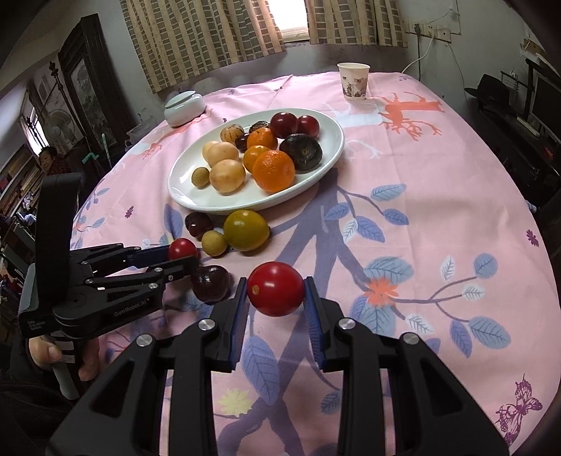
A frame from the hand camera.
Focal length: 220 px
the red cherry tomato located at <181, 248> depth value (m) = 0.20
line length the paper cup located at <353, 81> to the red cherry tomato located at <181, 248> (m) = 0.45
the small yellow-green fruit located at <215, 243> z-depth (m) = 0.20
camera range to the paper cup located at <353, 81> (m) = 0.36
